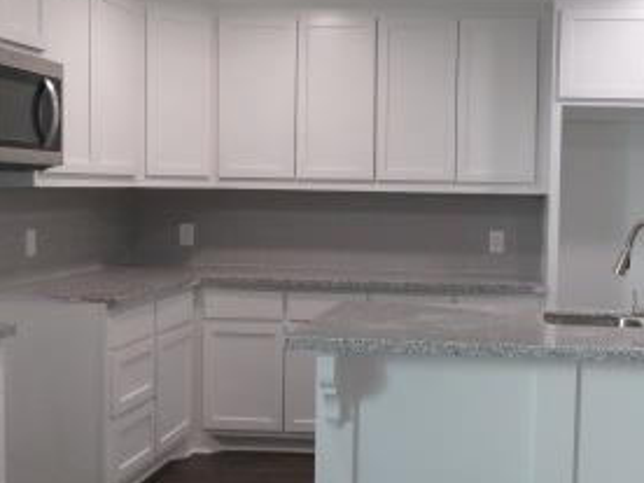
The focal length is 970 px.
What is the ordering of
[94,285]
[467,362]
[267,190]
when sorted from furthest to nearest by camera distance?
[267,190] → [94,285] → [467,362]

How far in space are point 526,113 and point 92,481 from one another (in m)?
2.62

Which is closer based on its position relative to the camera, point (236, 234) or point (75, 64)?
point (75, 64)

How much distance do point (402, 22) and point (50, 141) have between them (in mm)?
1939

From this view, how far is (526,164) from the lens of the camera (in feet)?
15.7

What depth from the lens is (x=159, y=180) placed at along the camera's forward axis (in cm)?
496

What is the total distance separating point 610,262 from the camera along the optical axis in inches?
198

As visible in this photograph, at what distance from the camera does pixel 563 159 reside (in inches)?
197

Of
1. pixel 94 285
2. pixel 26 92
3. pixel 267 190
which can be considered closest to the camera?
pixel 26 92

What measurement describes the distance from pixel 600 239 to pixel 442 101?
1.11 meters

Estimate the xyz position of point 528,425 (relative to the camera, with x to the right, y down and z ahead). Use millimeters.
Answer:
(647, 577, 2993)

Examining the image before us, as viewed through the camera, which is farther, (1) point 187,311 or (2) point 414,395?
(1) point 187,311

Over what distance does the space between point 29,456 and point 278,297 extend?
54.2 inches

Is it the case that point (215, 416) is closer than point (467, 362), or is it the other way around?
point (467, 362)

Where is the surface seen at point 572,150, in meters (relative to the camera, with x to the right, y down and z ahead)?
(1.31, -0.48, 4.99)

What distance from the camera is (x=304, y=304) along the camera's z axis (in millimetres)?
4859

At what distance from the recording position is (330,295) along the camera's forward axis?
4840mm

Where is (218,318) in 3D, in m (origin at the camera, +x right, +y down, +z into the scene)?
(-0.50, 0.38, 4.95)

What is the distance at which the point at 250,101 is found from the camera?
5.08m

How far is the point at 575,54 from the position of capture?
4.43 meters

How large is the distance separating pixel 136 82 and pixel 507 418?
2634 mm

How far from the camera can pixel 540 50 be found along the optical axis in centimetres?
477

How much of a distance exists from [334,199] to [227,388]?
3.91 feet
